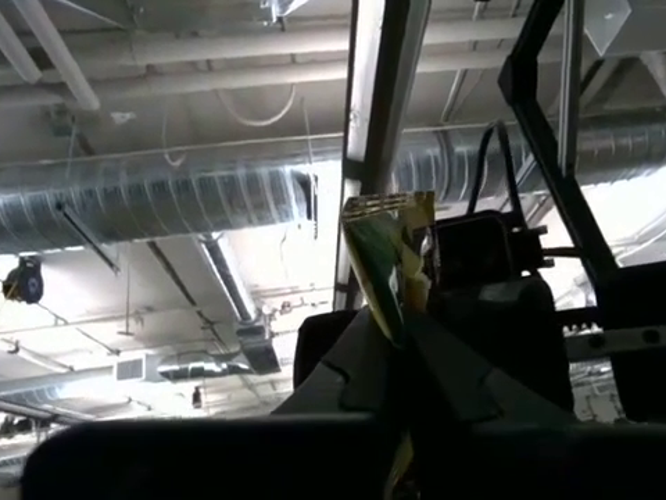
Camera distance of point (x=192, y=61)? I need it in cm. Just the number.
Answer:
221.2
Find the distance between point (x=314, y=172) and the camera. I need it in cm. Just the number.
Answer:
248.7
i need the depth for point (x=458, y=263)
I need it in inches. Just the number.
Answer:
9.8
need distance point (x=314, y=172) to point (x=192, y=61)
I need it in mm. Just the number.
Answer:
801
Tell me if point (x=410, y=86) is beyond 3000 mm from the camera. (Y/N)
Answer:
N.
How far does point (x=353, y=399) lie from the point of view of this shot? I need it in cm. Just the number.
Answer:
6.2
